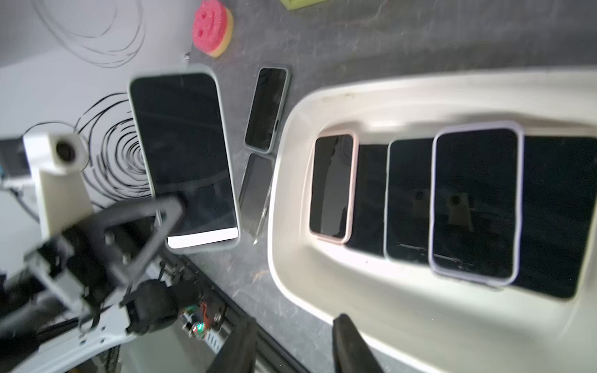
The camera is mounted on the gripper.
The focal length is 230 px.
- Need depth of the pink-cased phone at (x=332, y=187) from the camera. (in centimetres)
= 35
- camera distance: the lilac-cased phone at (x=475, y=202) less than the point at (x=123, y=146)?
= yes
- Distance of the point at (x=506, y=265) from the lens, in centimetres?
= 24
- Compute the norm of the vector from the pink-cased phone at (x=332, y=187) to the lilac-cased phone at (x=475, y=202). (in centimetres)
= 17
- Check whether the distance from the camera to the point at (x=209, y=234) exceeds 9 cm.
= yes
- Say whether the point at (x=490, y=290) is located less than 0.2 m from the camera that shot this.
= no
